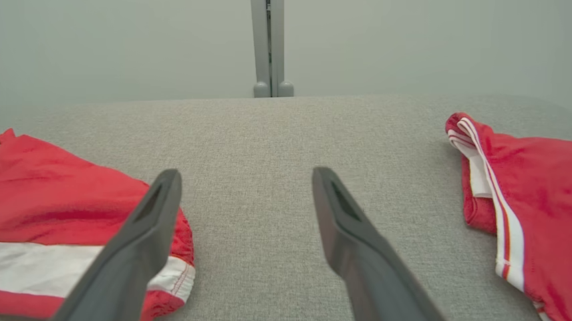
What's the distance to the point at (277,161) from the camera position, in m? 0.366 metres.
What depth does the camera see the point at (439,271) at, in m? 0.268 metres.
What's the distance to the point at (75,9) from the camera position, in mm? 757 millimetres.
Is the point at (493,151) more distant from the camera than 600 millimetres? No.
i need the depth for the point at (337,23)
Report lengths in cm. 79.7 centimetres.
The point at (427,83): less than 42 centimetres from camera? No.
